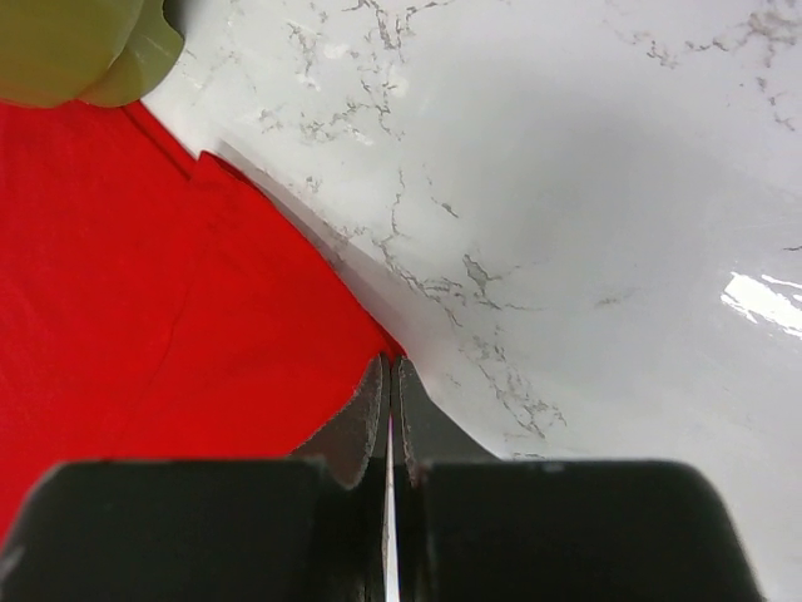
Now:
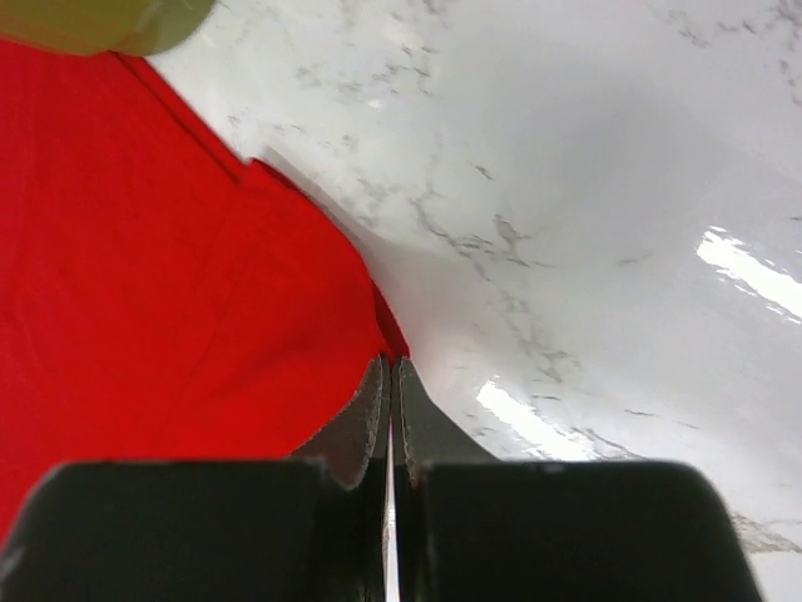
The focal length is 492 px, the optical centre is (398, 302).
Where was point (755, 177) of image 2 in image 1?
[741, 204]
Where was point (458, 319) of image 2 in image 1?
[430, 368]
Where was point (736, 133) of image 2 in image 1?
[716, 157]
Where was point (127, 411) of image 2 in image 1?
hidden
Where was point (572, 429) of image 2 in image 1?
hidden
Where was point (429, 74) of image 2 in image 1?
[389, 111]
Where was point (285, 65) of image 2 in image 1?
[248, 109]
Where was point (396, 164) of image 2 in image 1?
[360, 205]
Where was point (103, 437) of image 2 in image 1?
hidden
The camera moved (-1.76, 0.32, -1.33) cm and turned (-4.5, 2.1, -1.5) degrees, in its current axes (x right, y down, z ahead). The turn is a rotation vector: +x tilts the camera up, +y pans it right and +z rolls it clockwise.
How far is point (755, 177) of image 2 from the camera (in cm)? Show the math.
In image 1: (741, 204)
Lens distortion: small
Without the rotation = (741, 204) rotated by (4.5, -2.1, 1.5) degrees = (724, 175)
Parallax in x = 724 - 755 = -31 px
Pixels from centre = 724 - 398 = 326 px
Depth = (focal length * move right - pixels from centre * move ahead) / parallax = (492 * (-1.76) - 326 * (-1.33)) / (-31) = (-865.92 - (-433.58)) / (-31) = -432.34 / (-31) = 13.9 cm
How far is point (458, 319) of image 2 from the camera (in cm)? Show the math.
In image 1: (430, 368)
Lens distortion: small
Without the rotation = (430, 368) rotated by (4.5, -2.1, 1.5) degrees = (411, 329)
Parallax in x = 411 - 458 = -47 px
Pixels from centre = 411 - 398 = 13 px
Depth = (focal length * move right - pixels from centre * move ahead) / parallax = (492 * (-1.76) - 13 * (-1.33)) / (-47) = (-865.92 - (-17.29)) / (-47) = -848.63 / (-47) = 18.1 cm
